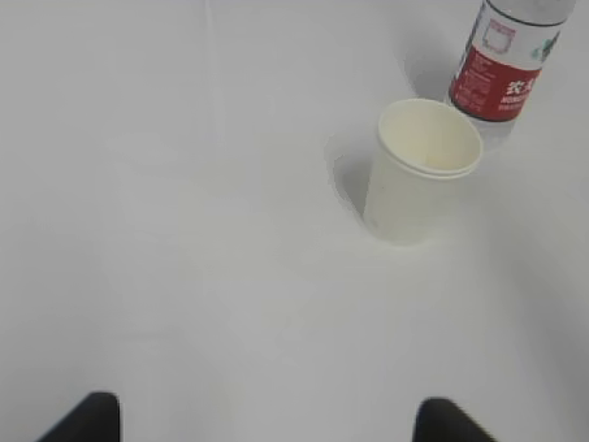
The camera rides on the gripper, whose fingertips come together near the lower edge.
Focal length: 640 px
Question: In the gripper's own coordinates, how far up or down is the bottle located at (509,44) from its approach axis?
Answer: up: 0.048 m

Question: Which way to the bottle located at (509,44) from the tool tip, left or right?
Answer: right

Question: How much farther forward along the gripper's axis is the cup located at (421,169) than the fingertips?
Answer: 0.295 m

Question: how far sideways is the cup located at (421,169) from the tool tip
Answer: right: 0.097 m

